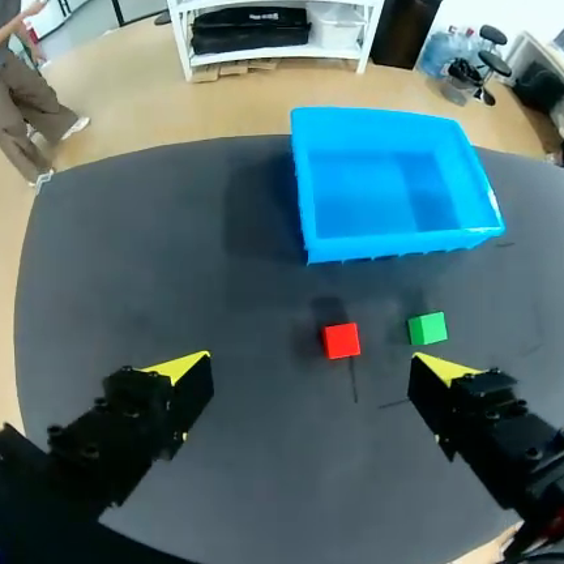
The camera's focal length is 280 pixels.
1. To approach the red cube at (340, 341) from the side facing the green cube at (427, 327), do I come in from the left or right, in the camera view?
right
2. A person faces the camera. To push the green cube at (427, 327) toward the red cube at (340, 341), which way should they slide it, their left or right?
right
